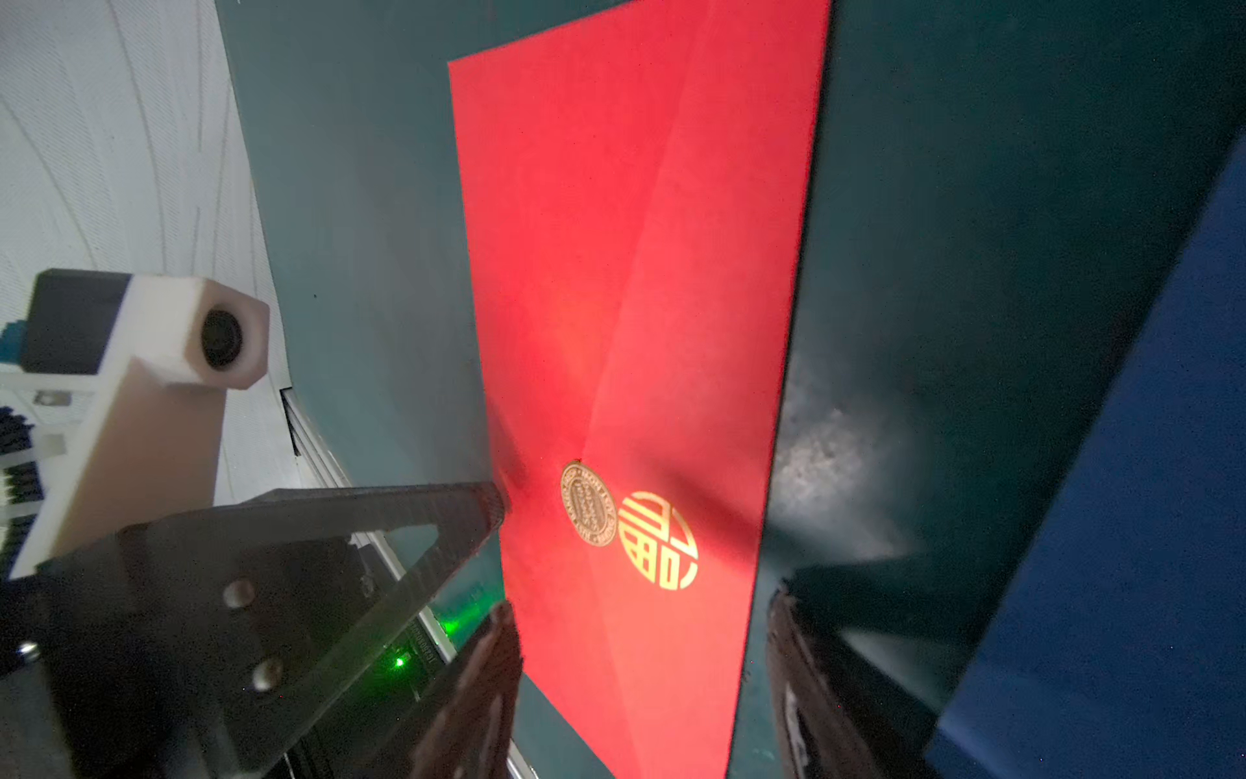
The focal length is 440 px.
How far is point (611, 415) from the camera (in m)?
0.114
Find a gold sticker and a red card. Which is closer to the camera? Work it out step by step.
Gold sticker: at (586, 496), depth ~ 13.1 cm
Red card: at (633, 125), depth ~ 8.8 cm
Depths: 8.8 < 13.1
Closer to the camera: red card
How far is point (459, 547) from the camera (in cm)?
13.6
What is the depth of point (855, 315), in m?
0.071
